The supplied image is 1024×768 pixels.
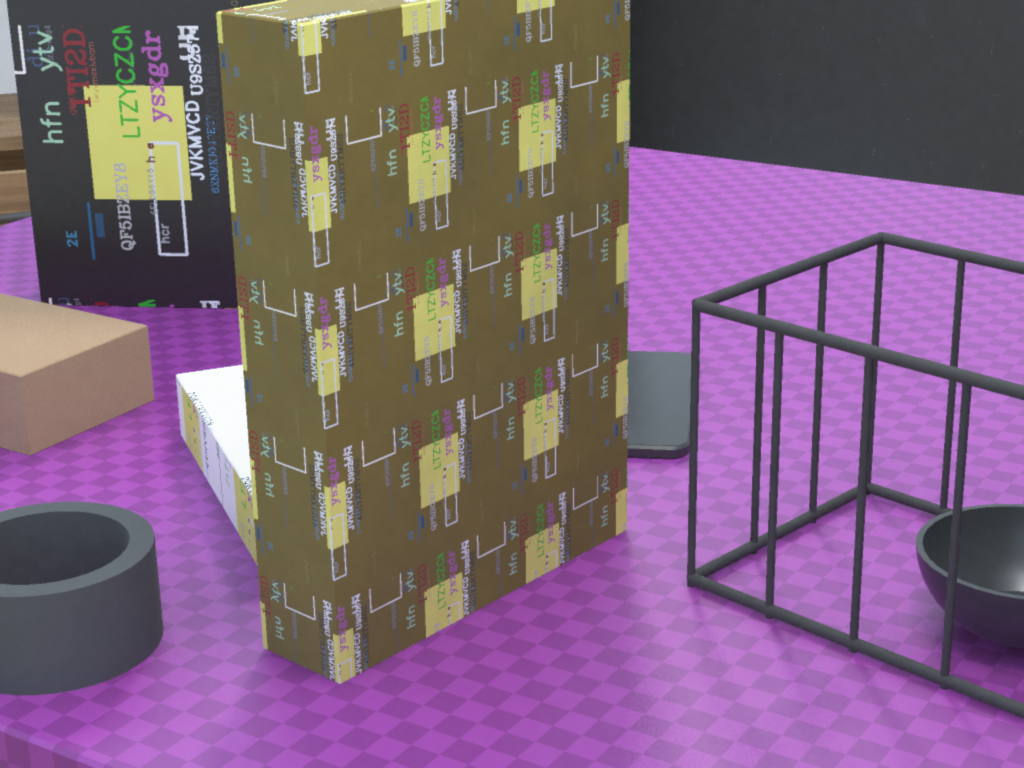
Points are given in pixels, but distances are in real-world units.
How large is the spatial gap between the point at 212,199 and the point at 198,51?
10.3 centimetres

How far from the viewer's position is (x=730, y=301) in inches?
50.53

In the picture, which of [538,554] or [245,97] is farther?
[538,554]

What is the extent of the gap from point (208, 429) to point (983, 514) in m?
0.406

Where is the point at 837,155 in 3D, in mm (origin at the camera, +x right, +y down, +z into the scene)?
(495, -347, 2749)

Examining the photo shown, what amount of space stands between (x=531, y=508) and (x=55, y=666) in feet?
0.760

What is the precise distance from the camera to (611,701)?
0.774 m

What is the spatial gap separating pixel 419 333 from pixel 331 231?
0.074 meters

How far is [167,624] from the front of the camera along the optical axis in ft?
2.775

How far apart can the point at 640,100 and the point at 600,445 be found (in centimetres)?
207.1

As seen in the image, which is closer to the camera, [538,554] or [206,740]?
[206,740]

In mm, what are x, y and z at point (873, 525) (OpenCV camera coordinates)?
(187, 73, 933)

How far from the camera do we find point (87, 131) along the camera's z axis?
4.107 ft

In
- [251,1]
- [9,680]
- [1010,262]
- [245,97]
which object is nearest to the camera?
[245,97]

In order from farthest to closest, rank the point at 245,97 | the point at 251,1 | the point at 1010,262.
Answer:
the point at 251,1
the point at 1010,262
the point at 245,97

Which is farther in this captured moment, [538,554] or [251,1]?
[251,1]

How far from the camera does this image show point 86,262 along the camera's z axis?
4.220ft

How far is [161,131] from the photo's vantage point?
1.246 meters

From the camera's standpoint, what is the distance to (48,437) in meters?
1.048

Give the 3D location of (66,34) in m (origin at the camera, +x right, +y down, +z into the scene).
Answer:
(-0.303, -0.238, 1.229)

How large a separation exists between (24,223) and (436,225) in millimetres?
833

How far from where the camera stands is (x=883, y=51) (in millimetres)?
2659

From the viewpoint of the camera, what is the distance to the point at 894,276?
133.2 cm
